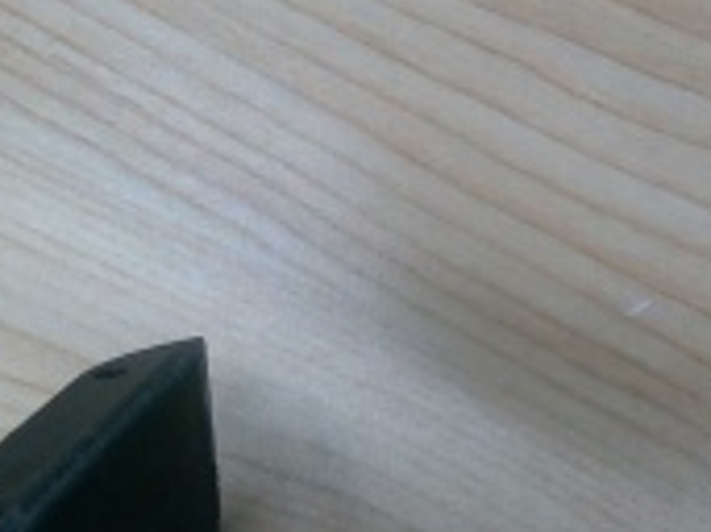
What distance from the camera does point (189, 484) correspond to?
0.274ft

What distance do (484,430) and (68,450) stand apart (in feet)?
0.17

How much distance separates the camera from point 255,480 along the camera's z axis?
105 millimetres

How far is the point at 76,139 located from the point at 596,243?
75 millimetres

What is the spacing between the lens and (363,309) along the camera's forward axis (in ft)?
0.38

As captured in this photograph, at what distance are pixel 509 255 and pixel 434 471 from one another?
1.25 inches

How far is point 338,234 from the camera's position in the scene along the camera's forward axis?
4.86 inches

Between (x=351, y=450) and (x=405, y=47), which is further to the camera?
(x=405, y=47)

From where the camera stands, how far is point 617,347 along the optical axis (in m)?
0.11

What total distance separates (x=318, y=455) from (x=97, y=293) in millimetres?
37

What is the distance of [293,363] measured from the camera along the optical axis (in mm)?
113

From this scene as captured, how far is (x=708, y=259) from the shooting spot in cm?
11.6

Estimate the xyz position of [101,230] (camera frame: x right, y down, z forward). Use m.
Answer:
(-0.033, -0.004, 0.127)

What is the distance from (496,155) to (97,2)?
0.07 m

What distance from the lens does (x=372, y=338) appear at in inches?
4.49

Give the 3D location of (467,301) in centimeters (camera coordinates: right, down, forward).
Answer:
(1.5, 0.5, 11.6)

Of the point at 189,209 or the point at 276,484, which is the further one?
the point at 189,209

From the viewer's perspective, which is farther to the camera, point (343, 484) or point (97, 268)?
point (97, 268)

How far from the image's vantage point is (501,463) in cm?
10.3

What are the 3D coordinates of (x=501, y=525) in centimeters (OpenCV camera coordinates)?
(1.6, 2.9, 9.9)
